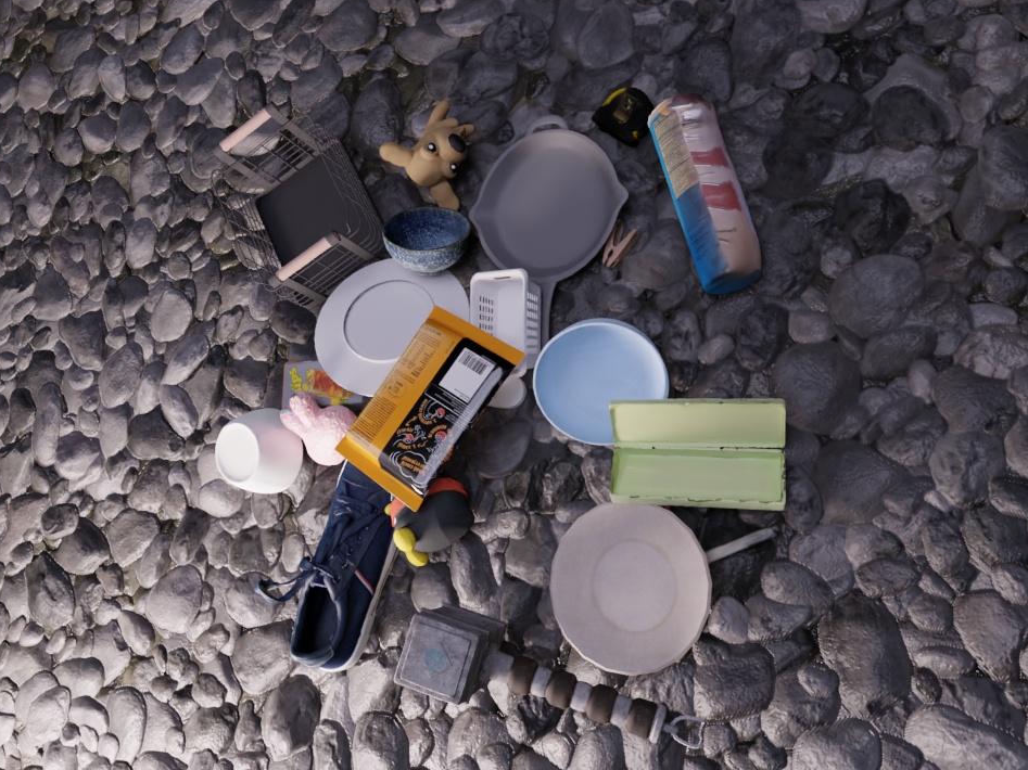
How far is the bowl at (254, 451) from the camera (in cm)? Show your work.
Endpoints: (214, 451), (303, 451)
Real size ≈ 11.8 cm
Size in pixels = 303 − 214 = 89 px
Focal length ≈ 1000 px
Depth = focal length × real size / size in pixels = 1000 × 11.8 / 89 = 132.6 cm
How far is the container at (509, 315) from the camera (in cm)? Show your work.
Endpoints: (520, 269), (520, 376)
Real size ≈ 13.0 cm
Size in pixels = 376 − 269 = 107 px
Depth = focal length × real size / size in pixels = 1000 × 13.0 / 107 = 121.5 cm
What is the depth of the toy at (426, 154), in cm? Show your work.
Endpoints: (388, 141), (458, 210)
Real size ≈ 12.9 cm
Size in pixels = √((458 − 388)² + (210 − 141)²) = 98 px
Depth = focal length × real size / size in pixels = 1000 × 12.9 / 98 = 131.6 cm
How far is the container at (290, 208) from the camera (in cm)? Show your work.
Endpoints: (230, 134), (352, 273)
Real size ≈ 25.2 cm
Size in pixels = √((352 − 230)² + (273 − 134)²) = 185 px
Depth = focal length × real size / size in pixels = 1000 × 25.2 / 185 = 136.2 cm
